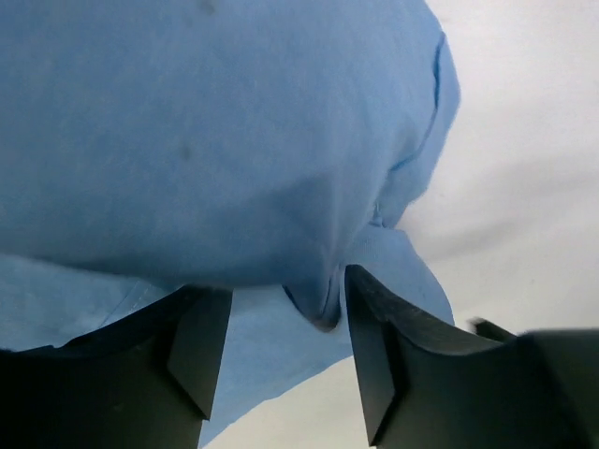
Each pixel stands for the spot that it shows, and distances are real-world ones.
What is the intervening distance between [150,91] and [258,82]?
0.040 meters

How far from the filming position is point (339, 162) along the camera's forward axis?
0.155 m

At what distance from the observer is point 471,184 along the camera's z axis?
0.802ft

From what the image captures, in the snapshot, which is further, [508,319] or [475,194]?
[508,319]

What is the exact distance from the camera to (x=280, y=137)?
144mm

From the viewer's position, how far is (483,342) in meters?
0.069

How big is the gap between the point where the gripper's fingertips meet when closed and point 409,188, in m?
0.100

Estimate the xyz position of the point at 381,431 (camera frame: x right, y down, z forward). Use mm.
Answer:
(20, 51, 91)

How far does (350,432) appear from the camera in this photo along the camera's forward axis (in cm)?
37.0

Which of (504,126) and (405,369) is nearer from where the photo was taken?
(405,369)

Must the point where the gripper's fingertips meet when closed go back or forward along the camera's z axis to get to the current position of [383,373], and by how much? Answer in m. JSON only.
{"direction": "back", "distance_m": 0.062}

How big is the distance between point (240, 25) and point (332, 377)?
0.266 meters

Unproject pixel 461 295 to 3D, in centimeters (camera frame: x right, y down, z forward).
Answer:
(13.6, 5.6, 31.0)

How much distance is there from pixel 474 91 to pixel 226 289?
0.174m

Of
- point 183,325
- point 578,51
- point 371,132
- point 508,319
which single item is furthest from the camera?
point 508,319

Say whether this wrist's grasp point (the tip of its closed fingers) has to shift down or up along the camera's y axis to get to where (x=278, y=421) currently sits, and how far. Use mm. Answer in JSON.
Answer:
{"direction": "down", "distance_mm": 148}

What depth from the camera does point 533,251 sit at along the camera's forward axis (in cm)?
31.6

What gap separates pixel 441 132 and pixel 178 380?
0.184m

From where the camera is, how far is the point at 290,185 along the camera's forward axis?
14.7 cm

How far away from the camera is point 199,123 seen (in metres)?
0.136

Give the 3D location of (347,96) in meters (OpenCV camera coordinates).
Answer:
(0.019, -0.056, 0.153)

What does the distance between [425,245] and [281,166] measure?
15.4 cm

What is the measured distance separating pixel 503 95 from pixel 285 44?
0.474 ft

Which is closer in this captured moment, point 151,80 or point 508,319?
point 151,80

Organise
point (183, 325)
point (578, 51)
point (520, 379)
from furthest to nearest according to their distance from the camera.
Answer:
point (578, 51) → point (183, 325) → point (520, 379)

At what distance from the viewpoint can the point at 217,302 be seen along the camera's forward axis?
127 mm

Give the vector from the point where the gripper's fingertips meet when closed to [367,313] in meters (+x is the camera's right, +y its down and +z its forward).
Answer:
(0.025, 0.008, -0.043)
